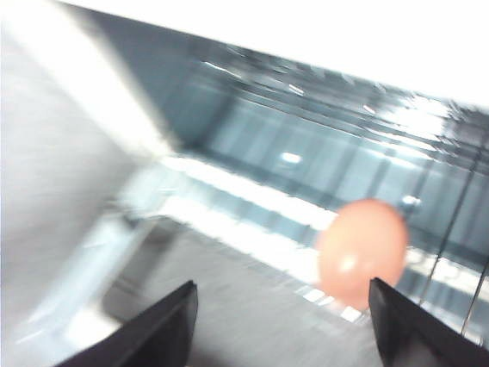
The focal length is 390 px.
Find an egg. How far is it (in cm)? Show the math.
Position in the image: (362, 251)
Opposite edges: (329, 226), (398, 279)
Apparent size = sqrt((398 - 329)^2 + (279 - 226)^2) = 87 px
Real size: about 4.6 cm
Distance = focal length * real size / apparent size = 390 * 4.6 / 87 = 20.6 cm
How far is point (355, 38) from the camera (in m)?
0.106
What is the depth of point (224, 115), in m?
0.349
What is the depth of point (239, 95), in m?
0.352
